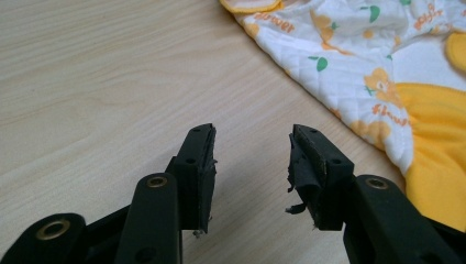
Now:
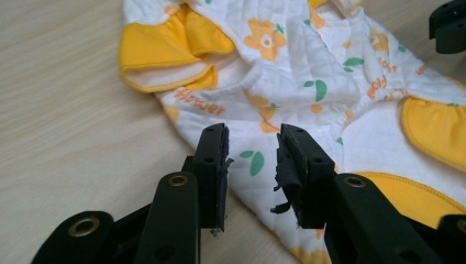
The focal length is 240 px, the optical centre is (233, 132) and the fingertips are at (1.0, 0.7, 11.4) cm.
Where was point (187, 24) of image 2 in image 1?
out of view
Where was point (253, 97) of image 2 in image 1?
[317, 17]
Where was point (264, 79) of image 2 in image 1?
[327, 3]
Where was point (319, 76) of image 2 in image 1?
[372, 3]
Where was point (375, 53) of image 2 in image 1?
out of view
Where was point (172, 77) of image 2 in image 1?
[252, 3]
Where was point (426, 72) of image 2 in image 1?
out of view
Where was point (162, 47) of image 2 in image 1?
out of view
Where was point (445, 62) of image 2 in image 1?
out of view
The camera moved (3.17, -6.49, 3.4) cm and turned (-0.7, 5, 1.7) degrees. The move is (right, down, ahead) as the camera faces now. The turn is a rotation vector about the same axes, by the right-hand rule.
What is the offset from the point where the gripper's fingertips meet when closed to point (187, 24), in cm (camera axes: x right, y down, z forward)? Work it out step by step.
Same point in image 1: out of view, so can't triangulate
Depth by eye ≈ 16.2 cm
Right of the camera = (x - centre x) * depth / focal length = (187 - 233) * 16.2 / 240 = -3.1 cm
Down from the camera = (y - centre y) * depth / focal length = (24 - 132) * 16.2 / 240 = -7.3 cm
From the fingertips = (right, down, depth) - fingertips = (-3.1, -7.3, 16.2) - (1.0, 0.7, 11.4) = (-4.1, -8.0, 4.8) cm
Between the fingers? no
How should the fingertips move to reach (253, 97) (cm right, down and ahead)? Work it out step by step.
Same point in image 1: (317, 17)
Lens distortion: small
Corrected for the turn = (317, 17) rotated by (0.7, -5, -1.7) degrees = (291, 14)
Shift in y = 14 - 97 = -83 px
Pixels from centre = 14 - 132 = -118 px
Depth = (focal length * move down - pixels from centre * move ahead) / shift = (240 * (-6.49) - (-118) * 3.4) / (-83) = (-1557.6 - (-401.2)) / (-83) = -1156.4 / (-83) = 13.9 cm
Right of the camera = (x - centre x) * depth / focal length = (253 - 233) * 13.9 / 240 = 1.2 cm
Down from the camera = (y - centre y) * depth / focal length = (97 - 132) * 13.9 / 240 = -2.0 cm
From the fingertips = (right, down, depth) - fingertips = (1.2, -2.0, 13.9) - (1.0, 0.7, 11.4) = (0.2, -2.7, 2.5) cm
Between the fingers? no
